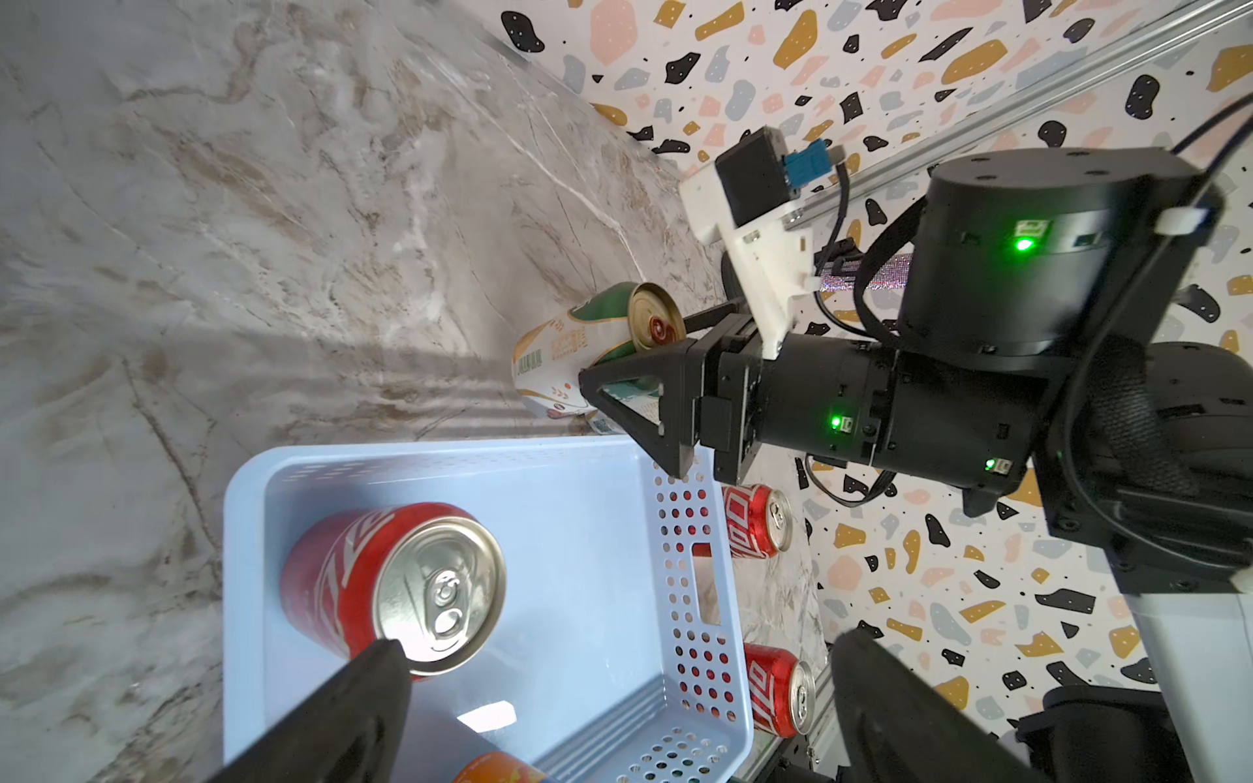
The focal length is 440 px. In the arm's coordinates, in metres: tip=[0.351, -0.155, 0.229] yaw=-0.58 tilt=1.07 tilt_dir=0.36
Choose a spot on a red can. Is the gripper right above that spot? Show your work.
Red can: pixel (339, 575)
Spot straight below the gripper: (414, 619)
Error right in the image ≈ -0.022 m
Error up in the image ≈ 0.015 m
Image right, in the arm's axes = (cos(yaw), sin(yaw)) = (cos(-0.58), sin(-0.58)) = (0.836, -0.548)
Image up, in the arm's axes = (-sin(yaw), cos(yaw)) = (0.548, 0.836)
Move = error right * image right + error up * image up = -0.022 * (0.836, -0.548) + 0.015 * (0.548, 0.836) = (-0.010, 0.025) m
New position = tip + move = (0.351, -0.155) + (-0.010, 0.025) = (0.341, -0.130) m
Distance to move = sqrt((-0.010)^2 + 0.025^2) = 0.027 m
Lined up (within 0.02 m)? 0.027 >= 0.02, so no
